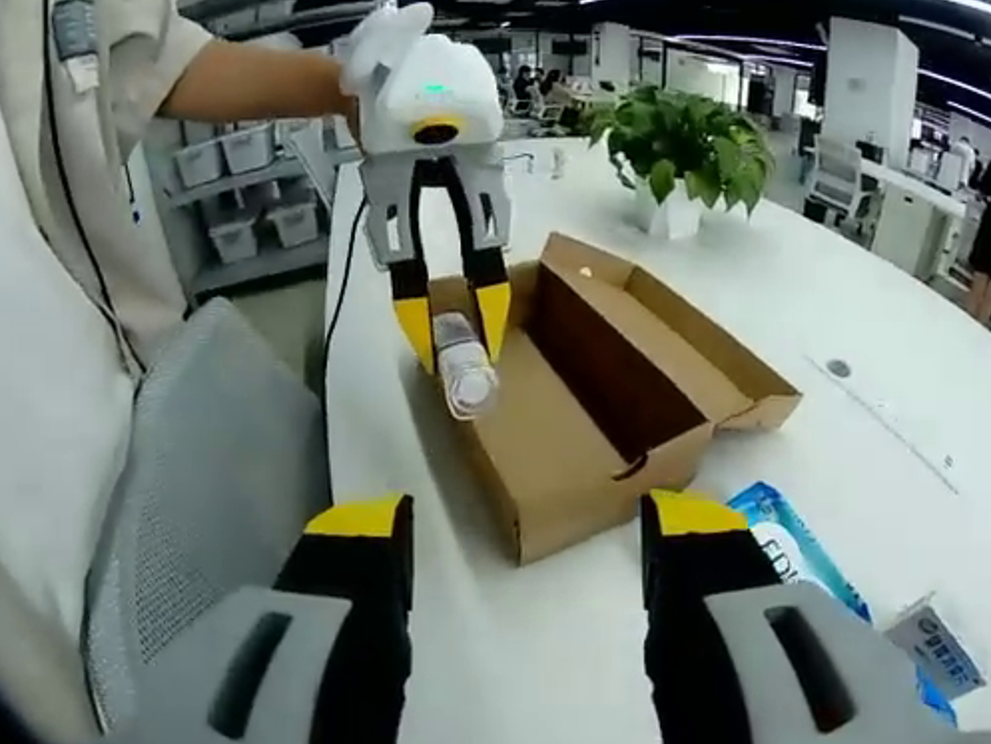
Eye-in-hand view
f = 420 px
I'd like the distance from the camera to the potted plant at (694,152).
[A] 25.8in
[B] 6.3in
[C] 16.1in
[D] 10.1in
A
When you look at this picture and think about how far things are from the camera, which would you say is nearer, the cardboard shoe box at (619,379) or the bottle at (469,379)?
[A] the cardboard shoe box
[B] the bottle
B
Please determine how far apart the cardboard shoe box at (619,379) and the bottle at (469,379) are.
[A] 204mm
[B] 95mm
A
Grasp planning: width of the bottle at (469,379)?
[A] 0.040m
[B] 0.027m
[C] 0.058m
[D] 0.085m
B
